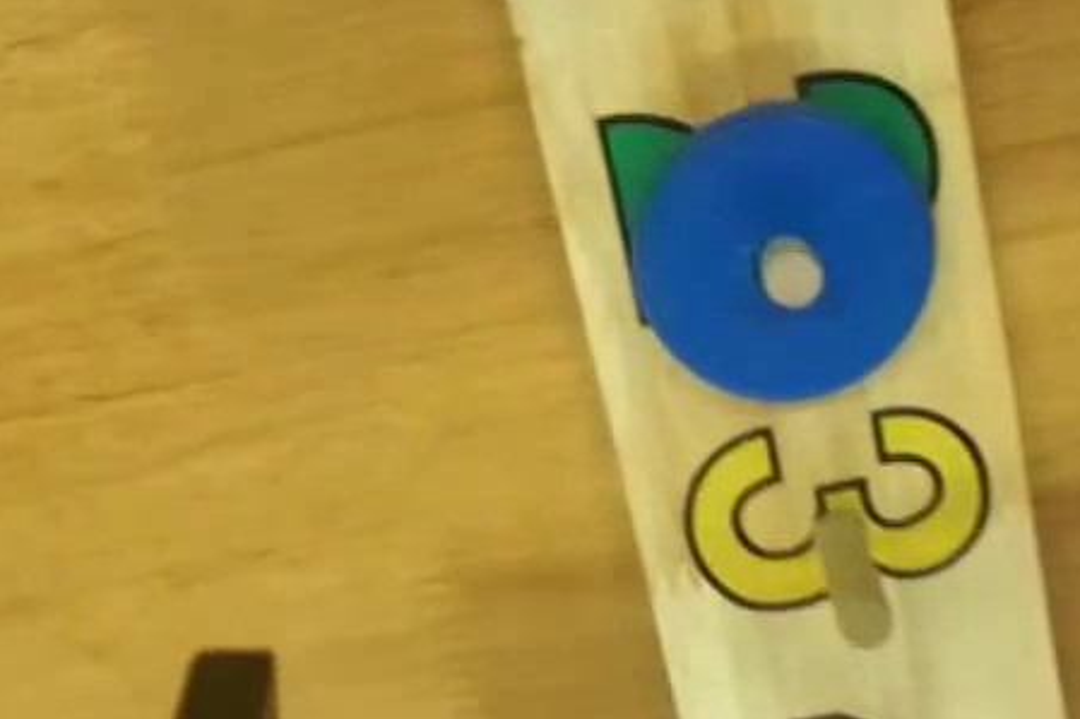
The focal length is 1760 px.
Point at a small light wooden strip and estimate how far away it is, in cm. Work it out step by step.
Pixel: (905, 681)
Edge pixels: (615, 443), (1007, 369)
Size in the image = sqrt((1007 - 615)**2 + (443 - 369)**2) = 399 px
Real size ~ 5.4 cm
Distance = focal length * real size / size in the image = 1760 * 5.4 / 399 = 23.8 cm
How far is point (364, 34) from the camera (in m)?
0.235
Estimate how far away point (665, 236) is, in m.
0.216
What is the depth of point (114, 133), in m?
0.243
